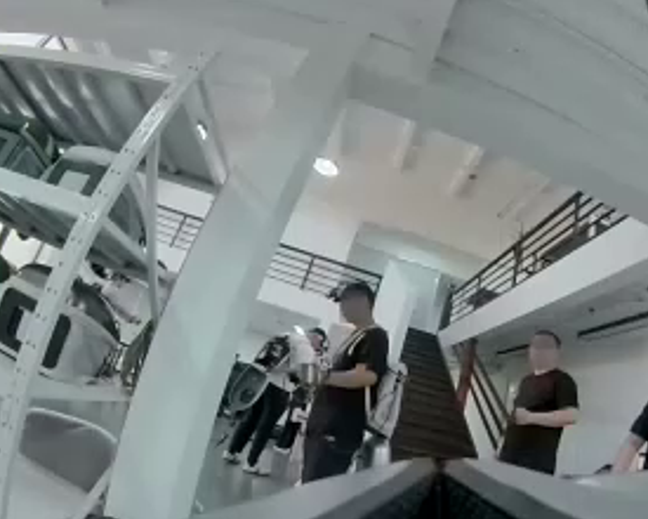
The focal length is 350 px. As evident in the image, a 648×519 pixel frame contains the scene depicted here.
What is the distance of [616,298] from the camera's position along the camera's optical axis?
2927 mm

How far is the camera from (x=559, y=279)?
3.21 metres

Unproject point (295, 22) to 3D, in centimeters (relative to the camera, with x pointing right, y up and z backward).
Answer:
(-20.3, 119.7, -171.5)

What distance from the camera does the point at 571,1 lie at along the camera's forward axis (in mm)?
1067

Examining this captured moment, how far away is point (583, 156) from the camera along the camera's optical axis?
5.000ft

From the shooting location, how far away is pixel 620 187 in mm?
1538

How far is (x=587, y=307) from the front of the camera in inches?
131.47

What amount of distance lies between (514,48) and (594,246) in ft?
7.53

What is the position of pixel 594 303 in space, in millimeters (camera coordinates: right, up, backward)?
(3013, -463, -3198)

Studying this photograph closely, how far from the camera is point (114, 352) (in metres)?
1.17

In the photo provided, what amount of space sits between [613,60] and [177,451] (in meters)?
2.33

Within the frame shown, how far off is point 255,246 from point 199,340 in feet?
1.17

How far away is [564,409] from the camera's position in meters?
1.60

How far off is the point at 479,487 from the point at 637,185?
2.28 metres

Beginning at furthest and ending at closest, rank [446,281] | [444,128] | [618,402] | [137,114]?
[446,281] > [618,402] > [444,128] > [137,114]

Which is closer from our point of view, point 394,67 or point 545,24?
point 545,24

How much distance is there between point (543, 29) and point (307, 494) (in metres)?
1.85

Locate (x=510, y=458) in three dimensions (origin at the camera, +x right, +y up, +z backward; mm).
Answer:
(1046, -1205, -1713)

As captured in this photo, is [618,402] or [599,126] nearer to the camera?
[599,126]

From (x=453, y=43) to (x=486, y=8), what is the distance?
25.1 centimetres

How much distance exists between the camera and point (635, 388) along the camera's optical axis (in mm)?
2718

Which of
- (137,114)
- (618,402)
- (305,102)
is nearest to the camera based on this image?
(137,114)

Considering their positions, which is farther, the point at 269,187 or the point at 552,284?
the point at 552,284
